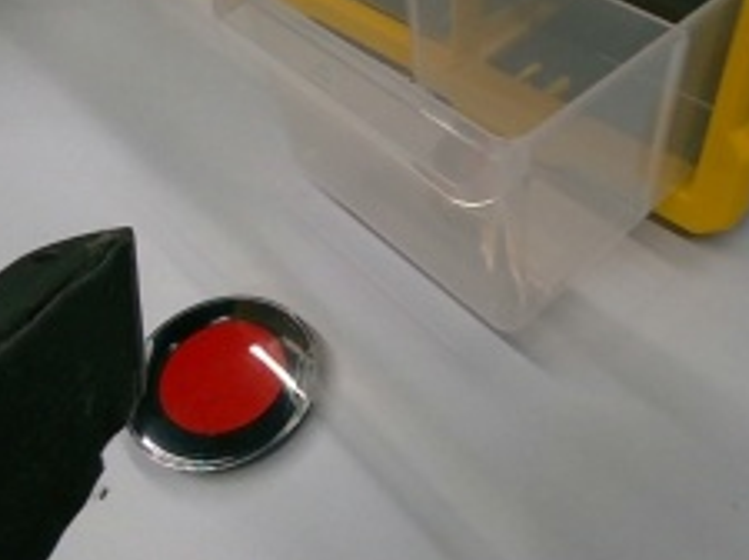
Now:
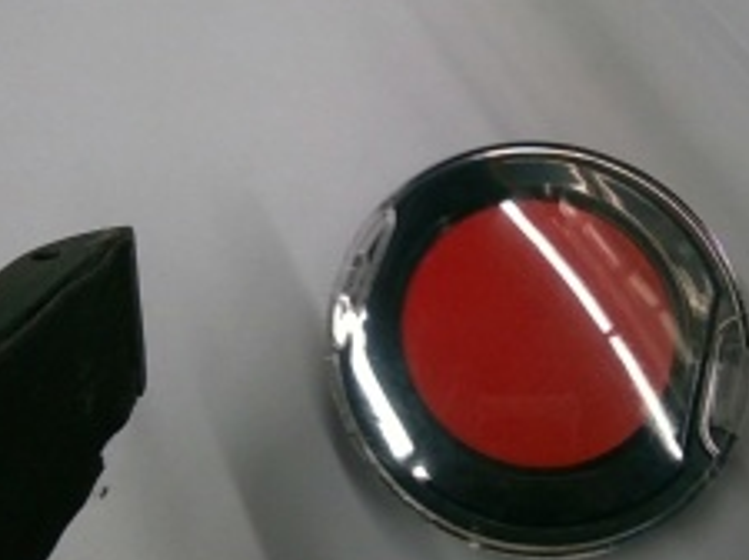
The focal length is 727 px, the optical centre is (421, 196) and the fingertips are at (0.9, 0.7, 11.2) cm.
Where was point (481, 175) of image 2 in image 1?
[191, 318]
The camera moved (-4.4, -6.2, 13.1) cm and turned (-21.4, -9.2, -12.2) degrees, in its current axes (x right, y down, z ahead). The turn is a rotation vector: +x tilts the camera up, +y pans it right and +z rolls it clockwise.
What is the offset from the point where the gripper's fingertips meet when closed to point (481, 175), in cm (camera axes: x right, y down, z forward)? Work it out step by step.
In image 1: (191, 318)
Lens distortion: small
Without the rotation = (191, 318) rotated by (21.4, 9.2, 12.2) degrees = (321, 7)
Parallax in y = 7 - 175 = -168 px
Pixels from centre = 7 - 196 = -189 px
Depth = (focal length · move down - pixels from centre · move ahead) / parallax = (727 · (-6.2) - (-189) · 13.1) / (-168) = (-4507.4 - (-2475.9)) / (-168) = -2031.5 / (-168) = 12.1 cm
Right of the camera = (x - centre x) · depth / focal length = (481 - 421) · 12.1 / 727 = 1.0 cm
Down from the camera = (y - centre y) · depth / focal length = (175 - 196) · 12.1 / 727 = -0.3 cm
Offset = (right, down, depth) - fingertips = (1.0, -0.3, 12.1) - (0.9, 0.7, 11.2) = (0.1, -1.0, 0.9) cm
Would the fingertips close on that exact spot? maybe
